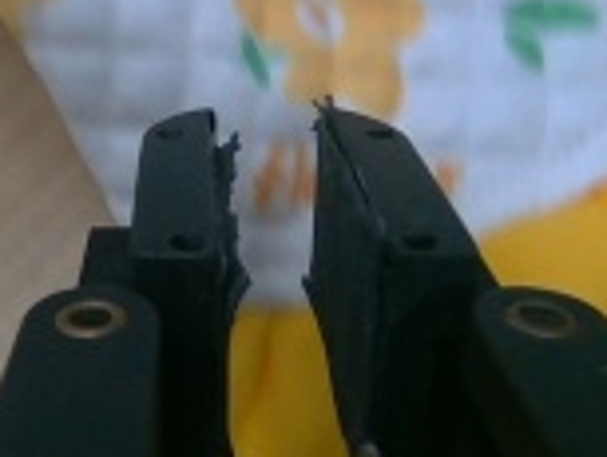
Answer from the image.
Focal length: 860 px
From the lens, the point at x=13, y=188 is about 141mm away.
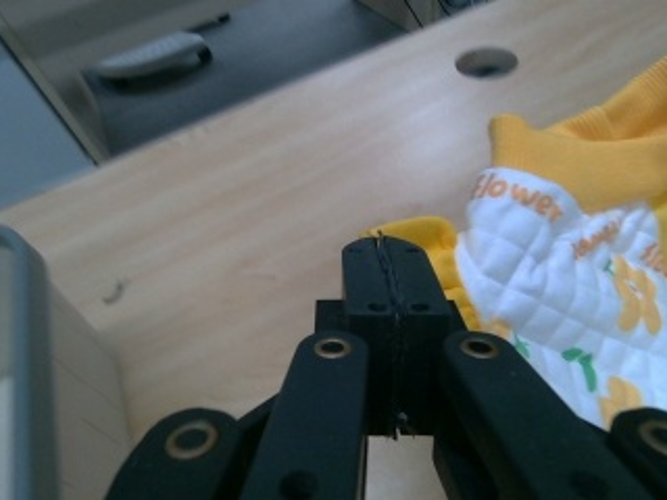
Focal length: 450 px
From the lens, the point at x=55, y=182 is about 1238mm away.
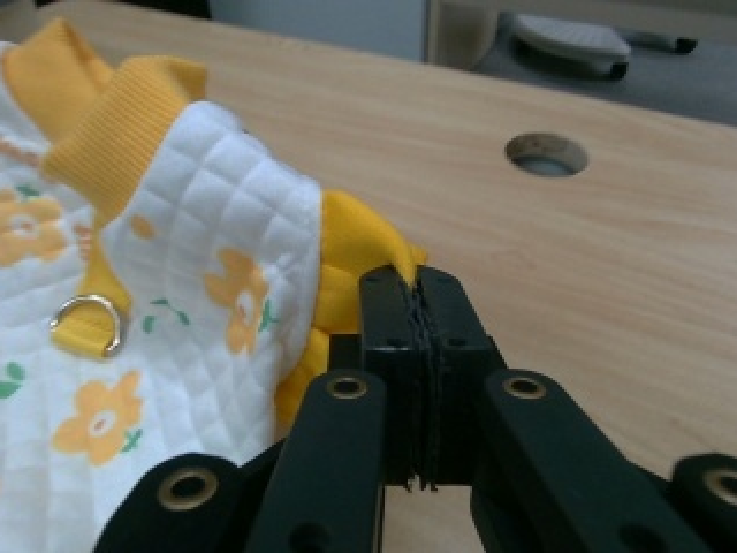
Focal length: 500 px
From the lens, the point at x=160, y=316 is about 161mm away.
